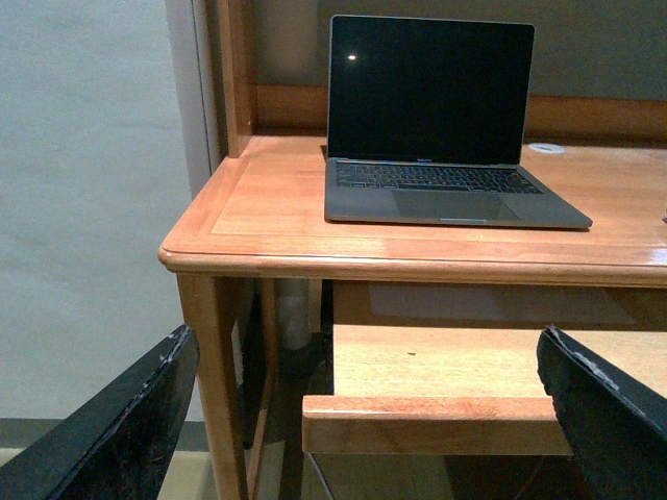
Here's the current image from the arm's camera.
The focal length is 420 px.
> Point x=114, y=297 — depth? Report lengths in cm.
75.8 centimetres.
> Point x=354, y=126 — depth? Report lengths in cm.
62.0 centimetres.
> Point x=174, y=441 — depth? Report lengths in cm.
9.0 centimetres.
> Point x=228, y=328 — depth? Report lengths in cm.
46.5 centimetres.
